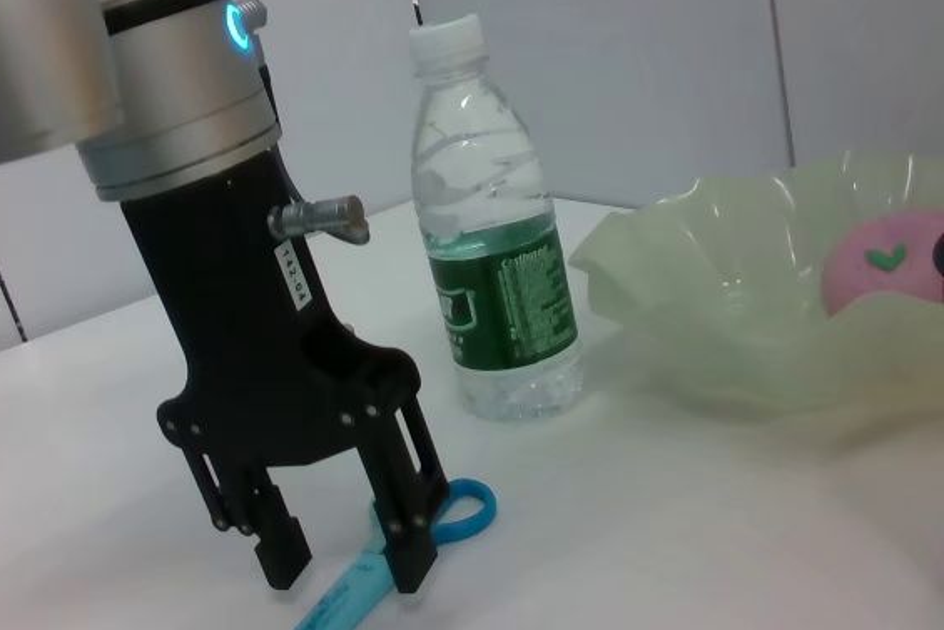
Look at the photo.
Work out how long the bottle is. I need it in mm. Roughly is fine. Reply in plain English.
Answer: The estimate for the length of the bottle is 175 mm.
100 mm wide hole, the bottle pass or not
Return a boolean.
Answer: true
